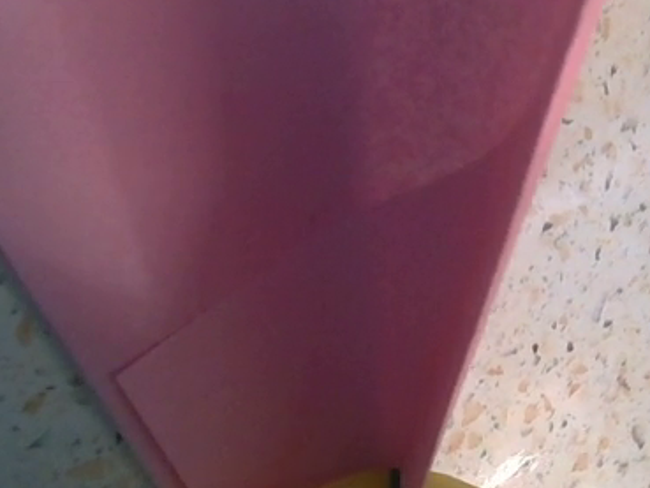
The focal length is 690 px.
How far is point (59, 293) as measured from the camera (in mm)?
72

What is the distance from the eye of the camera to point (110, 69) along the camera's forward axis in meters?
0.07

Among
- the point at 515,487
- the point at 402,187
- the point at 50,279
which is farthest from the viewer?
the point at 515,487

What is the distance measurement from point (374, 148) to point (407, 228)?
1.2 cm

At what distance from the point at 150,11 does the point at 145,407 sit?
4.2cm

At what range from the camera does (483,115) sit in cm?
9.6

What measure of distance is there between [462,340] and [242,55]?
0.170 ft

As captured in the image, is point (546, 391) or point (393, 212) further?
point (546, 391)

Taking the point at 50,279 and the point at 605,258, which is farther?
the point at 605,258

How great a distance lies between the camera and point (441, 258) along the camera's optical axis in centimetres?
9.6

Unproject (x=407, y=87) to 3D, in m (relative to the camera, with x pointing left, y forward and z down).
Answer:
(-0.011, 0.089, -0.020)

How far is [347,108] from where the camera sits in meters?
0.09

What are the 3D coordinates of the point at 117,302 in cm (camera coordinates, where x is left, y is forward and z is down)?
(2.2, 7.5, 0.6)

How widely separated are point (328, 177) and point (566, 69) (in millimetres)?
45

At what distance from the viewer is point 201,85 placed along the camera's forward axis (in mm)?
75

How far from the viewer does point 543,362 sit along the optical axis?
0.11 m

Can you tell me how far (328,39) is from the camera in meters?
0.08

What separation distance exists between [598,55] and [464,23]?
0.03 metres

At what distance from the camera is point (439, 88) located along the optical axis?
92 millimetres

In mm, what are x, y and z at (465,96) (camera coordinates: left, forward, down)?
(-20, 94, -21)

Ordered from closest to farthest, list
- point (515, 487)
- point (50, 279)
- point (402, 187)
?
point (50, 279), point (402, 187), point (515, 487)

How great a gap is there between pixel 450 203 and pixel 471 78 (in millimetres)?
18

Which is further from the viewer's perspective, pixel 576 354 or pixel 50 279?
pixel 576 354
